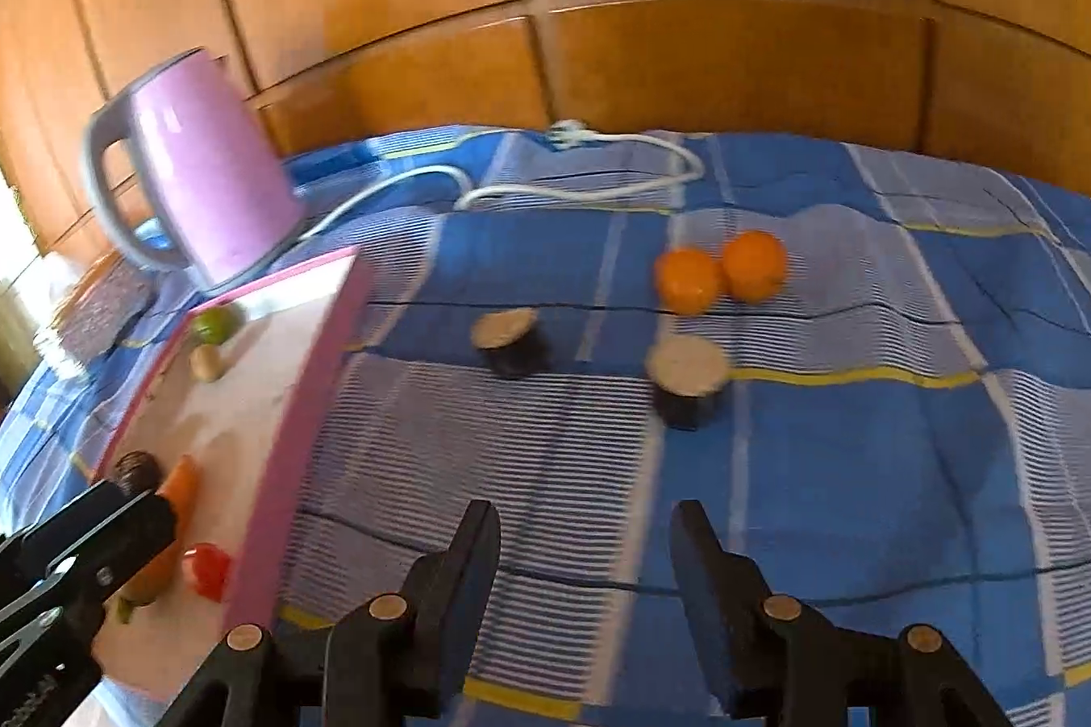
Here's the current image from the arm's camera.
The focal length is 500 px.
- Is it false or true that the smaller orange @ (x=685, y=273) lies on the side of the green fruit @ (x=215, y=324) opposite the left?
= true
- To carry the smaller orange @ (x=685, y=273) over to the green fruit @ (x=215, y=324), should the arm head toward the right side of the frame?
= no
